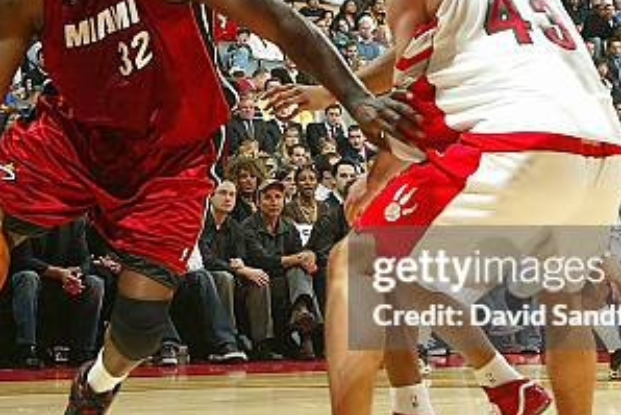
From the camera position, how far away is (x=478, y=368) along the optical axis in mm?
4666

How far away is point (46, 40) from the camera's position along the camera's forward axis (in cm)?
402

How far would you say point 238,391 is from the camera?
7.34m

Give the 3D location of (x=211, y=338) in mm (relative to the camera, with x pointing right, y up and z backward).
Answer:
(-584, -773, -9145)

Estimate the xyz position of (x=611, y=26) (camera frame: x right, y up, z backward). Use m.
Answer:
(3.35, 2.02, -17.37)

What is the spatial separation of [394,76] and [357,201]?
66cm

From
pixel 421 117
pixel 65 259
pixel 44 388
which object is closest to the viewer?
pixel 421 117

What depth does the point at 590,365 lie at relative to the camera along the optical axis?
3.89m

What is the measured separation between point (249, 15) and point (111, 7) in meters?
0.44

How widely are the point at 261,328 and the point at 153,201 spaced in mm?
5319

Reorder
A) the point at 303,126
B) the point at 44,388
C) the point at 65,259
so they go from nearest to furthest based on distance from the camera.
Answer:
the point at 44,388
the point at 65,259
the point at 303,126

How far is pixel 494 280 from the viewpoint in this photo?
3.72 metres

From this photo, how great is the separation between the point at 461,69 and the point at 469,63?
25mm

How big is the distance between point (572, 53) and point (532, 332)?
570 cm

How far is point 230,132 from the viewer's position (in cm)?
1079

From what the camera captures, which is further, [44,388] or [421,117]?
[44,388]

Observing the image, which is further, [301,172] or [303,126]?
[303,126]

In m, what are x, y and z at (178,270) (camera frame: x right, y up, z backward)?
(-0.35, -0.17, -4.11)

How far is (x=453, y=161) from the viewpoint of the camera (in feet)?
11.9

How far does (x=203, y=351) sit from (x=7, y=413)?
3167mm

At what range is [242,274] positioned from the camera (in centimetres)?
917

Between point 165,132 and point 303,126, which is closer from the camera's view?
point 165,132

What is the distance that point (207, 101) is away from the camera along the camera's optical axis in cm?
411
